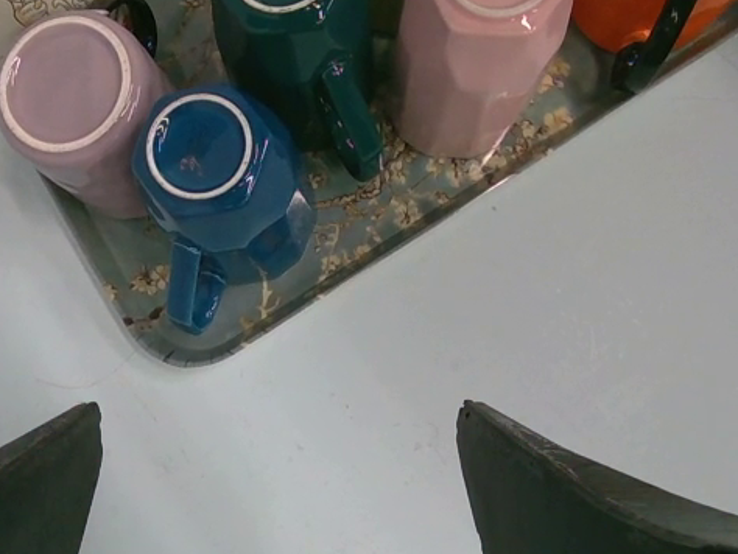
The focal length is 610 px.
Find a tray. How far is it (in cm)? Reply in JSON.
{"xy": [365, 221], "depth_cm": 36.1}
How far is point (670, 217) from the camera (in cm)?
34.3
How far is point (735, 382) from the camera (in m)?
0.33
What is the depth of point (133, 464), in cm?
37.0
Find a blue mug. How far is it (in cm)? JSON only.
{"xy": [215, 162], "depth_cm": 25.9}
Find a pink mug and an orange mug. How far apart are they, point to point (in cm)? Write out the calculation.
Pink mug: pixel (483, 30), depth ≈ 25.3 cm
Orange mug: pixel (639, 11), depth ≈ 31.6 cm
Difference across the image ≈ 11.1 cm
Depth difference = 31.6 − 25.3 = 6.3 cm
Straight-line distance = √(difference across the image² + depth difference²) = √(11.1² + 6.3²) = 12.8 cm
